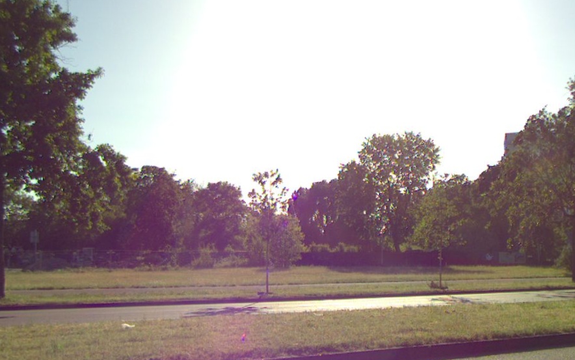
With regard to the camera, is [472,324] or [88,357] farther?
[472,324]

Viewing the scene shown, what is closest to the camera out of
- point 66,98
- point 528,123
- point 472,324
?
point 472,324

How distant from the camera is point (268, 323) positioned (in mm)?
9781

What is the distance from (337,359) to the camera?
795cm

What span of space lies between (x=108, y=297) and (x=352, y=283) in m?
13.1

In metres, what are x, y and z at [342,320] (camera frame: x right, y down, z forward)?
(0.89, 2.20, 10.27)

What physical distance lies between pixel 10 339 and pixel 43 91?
41.8ft

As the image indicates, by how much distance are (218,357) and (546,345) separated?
5289mm

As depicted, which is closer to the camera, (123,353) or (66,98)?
(123,353)

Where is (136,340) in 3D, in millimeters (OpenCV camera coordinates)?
(-1923, 1968, 7970)

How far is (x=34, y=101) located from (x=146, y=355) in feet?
45.5

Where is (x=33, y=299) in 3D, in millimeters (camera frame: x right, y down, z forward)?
(-7796, 3538, 19232)

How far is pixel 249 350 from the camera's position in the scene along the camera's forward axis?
761cm

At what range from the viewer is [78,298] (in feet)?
65.5

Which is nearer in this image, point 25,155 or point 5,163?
point 5,163

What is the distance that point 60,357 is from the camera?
6720 mm

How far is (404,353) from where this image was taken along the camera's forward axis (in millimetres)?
8468

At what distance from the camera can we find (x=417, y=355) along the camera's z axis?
8.53 meters

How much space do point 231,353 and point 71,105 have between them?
1498 cm

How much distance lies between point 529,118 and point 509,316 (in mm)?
24948

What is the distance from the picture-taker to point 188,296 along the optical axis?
2176cm

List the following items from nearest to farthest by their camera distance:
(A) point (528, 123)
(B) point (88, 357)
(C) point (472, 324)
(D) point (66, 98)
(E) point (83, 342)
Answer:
(B) point (88, 357)
(E) point (83, 342)
(C) point (472, 324)
(D) point (66, 98)
(A) point (528, 123)

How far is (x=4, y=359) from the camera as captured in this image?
21.6ft
